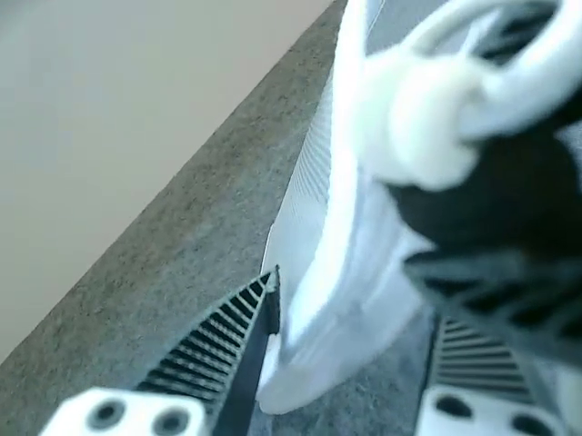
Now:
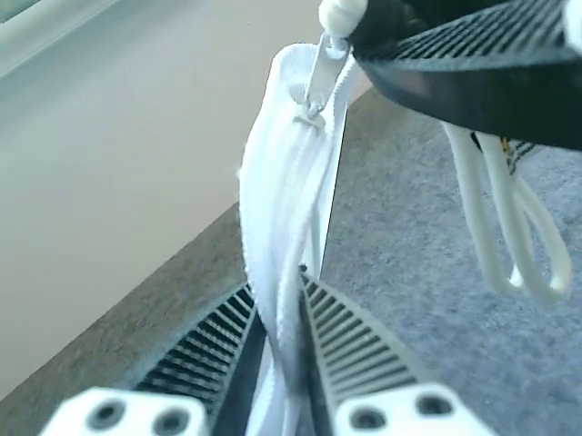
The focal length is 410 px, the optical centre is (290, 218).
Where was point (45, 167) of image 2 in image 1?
out of view
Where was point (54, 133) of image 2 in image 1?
out of view
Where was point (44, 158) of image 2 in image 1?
out of view
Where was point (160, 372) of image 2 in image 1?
on the gripper
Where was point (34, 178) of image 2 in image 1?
out of view
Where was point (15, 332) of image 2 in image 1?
out of view
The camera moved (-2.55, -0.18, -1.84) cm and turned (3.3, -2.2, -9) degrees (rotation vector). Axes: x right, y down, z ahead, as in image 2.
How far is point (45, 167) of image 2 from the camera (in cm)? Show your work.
In image 1: out of view, so can't triangulate
Depth ≈ 54.8 cm
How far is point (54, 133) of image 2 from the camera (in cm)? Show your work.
In image 1: out of view, so can't triangulate
Depth ≈ 53.9 cm
